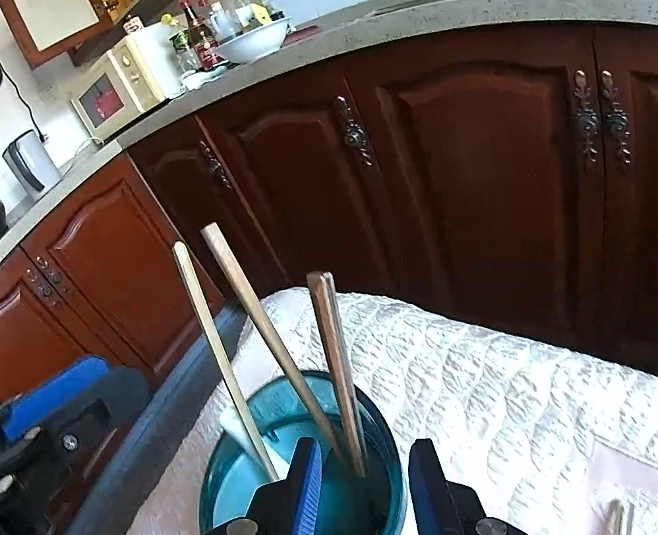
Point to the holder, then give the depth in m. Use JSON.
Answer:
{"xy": [229, 501], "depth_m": 0.202}

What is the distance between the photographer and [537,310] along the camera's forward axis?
29.49 inches

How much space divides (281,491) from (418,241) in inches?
29.75

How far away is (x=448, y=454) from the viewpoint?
267mm

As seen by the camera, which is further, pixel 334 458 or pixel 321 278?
pixel 334 458

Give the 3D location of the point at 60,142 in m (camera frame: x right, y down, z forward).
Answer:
(-1.096, -0.573, 1.365)

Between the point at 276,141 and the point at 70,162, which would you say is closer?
the point at 276,141

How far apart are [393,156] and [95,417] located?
67.1cm

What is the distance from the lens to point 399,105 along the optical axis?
2.073 feet

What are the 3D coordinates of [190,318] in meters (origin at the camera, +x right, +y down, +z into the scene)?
(-0.481, 0.164, 1.352)

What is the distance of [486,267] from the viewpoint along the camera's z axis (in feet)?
2.491

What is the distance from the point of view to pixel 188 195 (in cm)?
110.0

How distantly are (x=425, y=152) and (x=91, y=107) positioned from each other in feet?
4.378

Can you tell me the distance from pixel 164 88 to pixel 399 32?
92.7 cm

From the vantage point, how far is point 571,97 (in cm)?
46.6

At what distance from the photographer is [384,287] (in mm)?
964

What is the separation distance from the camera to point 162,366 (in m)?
1.255
